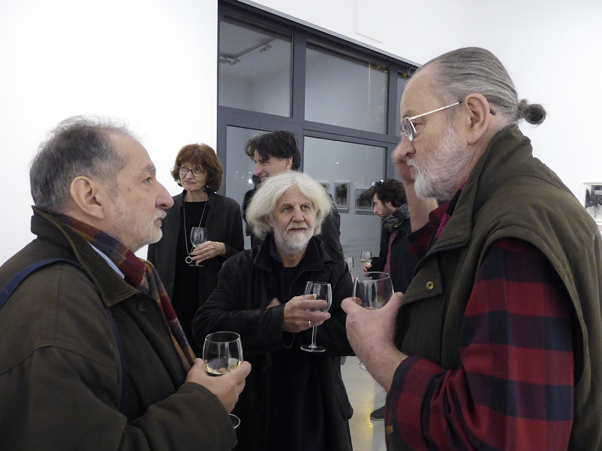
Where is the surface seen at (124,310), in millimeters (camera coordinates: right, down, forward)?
(-470, 228, 1083)

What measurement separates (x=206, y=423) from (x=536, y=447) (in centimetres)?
73

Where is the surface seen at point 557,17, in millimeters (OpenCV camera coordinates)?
(3263, -2644, 5168)

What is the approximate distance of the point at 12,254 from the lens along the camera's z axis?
2816 mm

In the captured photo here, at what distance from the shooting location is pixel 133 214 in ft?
4.06

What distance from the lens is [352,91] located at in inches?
216

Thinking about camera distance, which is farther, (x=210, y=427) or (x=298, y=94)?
(x=298, y=94)

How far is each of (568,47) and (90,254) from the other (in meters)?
6.09

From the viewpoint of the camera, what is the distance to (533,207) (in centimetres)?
84

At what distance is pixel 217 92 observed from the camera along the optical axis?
3.94m

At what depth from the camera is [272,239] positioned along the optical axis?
210 cm

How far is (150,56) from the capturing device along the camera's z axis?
11.2 ft

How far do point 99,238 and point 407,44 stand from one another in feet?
18.1

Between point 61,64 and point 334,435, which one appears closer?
point 334,435

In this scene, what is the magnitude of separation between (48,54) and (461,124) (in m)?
3.04

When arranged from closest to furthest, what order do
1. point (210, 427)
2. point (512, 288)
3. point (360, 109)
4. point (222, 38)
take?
point (512, 288) < point (210, 427) < point (222, 38) < point (360, 109)

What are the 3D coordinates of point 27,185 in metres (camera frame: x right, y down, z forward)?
(-1.94, -0.28, 2.88)

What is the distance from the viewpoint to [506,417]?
769mm

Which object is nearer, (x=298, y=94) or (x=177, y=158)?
(x=177, y=158)

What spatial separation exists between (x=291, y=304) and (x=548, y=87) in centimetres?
531

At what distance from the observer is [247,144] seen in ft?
10.5

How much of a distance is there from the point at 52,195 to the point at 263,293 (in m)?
1.05

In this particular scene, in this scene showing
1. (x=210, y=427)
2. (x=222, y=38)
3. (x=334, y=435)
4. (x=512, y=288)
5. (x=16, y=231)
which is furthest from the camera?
(x=222, y=38)
